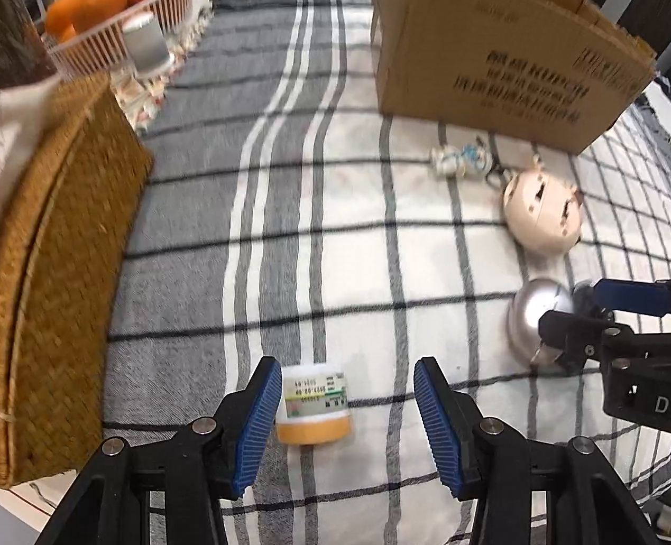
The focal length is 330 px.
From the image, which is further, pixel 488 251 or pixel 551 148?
pixel 551 148

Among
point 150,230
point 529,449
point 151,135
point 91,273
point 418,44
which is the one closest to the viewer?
point 529,449

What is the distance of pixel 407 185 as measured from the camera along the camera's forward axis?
0.763 ft

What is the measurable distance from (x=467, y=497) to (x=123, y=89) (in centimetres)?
42.7

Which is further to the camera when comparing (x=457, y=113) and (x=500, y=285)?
(x=457, y=113)

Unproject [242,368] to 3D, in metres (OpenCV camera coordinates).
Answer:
(-0.055, 0.057, 0.182)

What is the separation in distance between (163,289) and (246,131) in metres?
0.140

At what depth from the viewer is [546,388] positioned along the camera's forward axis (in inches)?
7.35

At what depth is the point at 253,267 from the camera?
20.4cm

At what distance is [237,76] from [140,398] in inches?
11.34

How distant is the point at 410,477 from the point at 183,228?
0.221 metres

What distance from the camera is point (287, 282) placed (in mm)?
202

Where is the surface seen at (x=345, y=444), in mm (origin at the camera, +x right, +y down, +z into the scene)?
(5, 100, 171)

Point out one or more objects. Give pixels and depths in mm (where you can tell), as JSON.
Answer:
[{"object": "checked cloth", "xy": [351, 241], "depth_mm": 214}, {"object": "dome", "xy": [536, 315]}, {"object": "small jar", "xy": [313, 407], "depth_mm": 143}]

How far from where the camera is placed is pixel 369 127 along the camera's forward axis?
250 millimetres

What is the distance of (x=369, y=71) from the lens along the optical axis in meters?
0.278

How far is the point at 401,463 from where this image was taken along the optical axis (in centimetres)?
16.8

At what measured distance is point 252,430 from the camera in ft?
0.270
